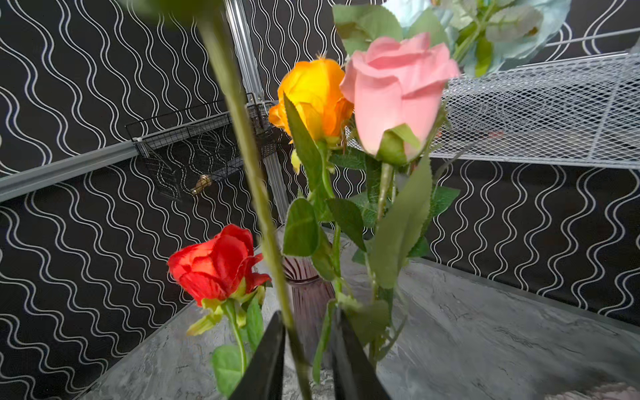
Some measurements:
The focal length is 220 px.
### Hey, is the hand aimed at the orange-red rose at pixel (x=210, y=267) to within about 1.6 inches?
no

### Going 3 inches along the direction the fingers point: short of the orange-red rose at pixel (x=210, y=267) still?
no

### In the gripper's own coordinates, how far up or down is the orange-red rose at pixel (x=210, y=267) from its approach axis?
It's 1.0 inches down in the gripper's frame.

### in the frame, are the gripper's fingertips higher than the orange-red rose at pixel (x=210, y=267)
No.

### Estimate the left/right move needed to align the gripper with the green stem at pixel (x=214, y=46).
About 0.9 inches to the left.

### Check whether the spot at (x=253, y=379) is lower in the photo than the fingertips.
Yes.

